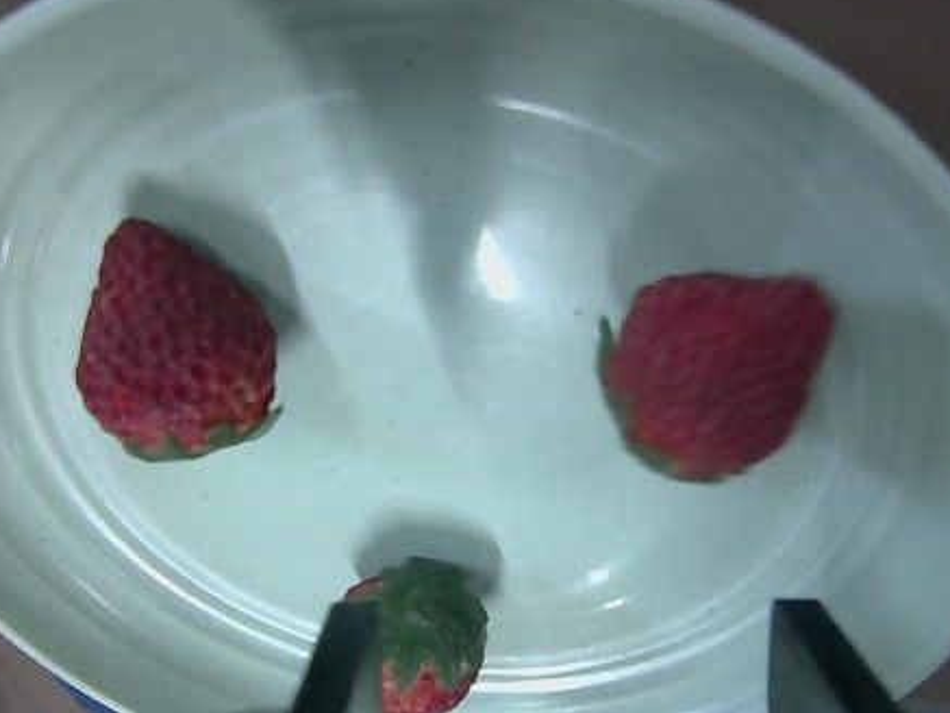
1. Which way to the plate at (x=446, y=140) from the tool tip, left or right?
left
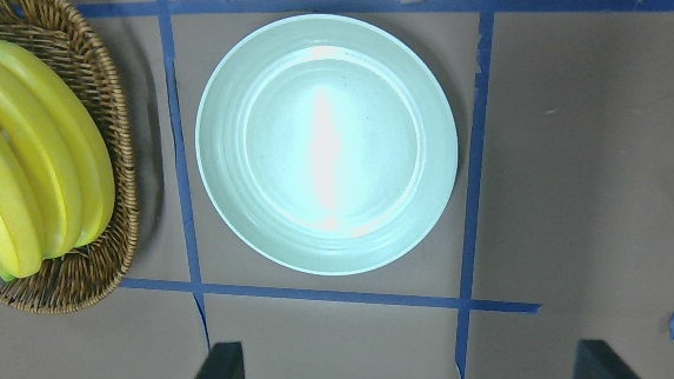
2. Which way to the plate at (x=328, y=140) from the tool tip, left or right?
left
